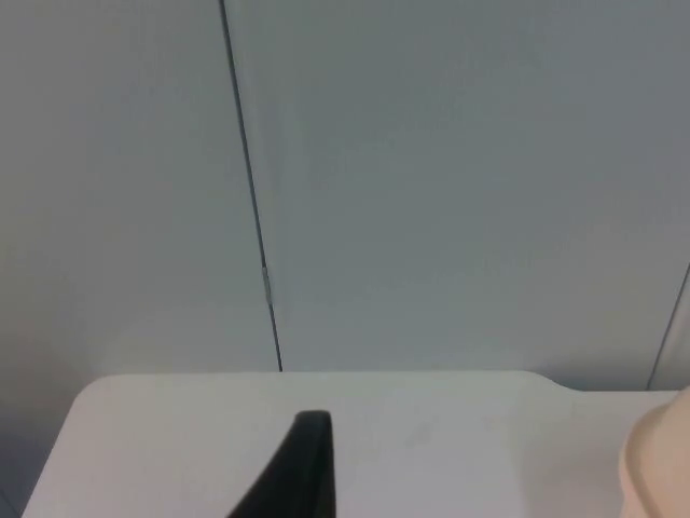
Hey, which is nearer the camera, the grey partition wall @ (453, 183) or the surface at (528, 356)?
The grey partition wall @ (453, 183).
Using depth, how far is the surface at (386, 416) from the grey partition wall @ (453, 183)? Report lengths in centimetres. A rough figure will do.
25 cm.
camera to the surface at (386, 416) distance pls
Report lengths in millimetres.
681 mm.
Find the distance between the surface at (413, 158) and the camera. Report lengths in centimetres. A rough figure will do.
56 cm.
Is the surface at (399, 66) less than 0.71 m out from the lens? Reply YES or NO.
YES.
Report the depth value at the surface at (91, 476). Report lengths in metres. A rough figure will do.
0.63 m.
